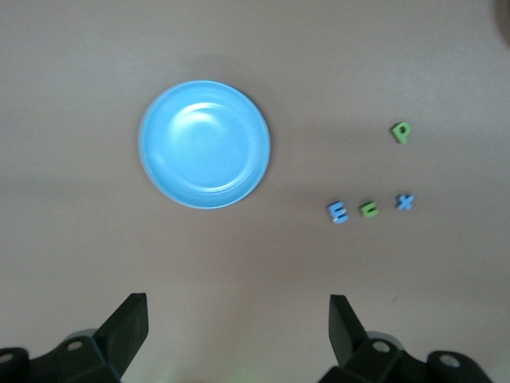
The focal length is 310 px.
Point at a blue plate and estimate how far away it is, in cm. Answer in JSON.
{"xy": [205, 147], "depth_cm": 50.1}
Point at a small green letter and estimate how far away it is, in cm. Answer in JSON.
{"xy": [401, 131], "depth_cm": 50.7}
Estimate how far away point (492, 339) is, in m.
0.637
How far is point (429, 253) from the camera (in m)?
0.573
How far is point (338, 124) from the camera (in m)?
0.500
